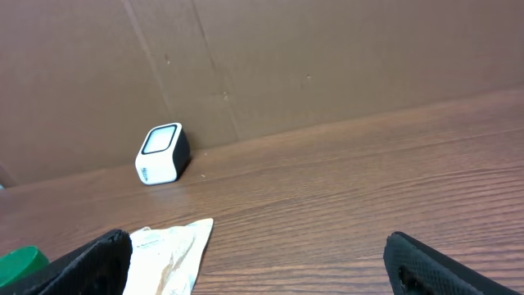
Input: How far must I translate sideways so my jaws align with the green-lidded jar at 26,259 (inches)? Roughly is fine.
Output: 10 to the left
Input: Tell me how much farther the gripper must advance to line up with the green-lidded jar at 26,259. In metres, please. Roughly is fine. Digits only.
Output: 0.14
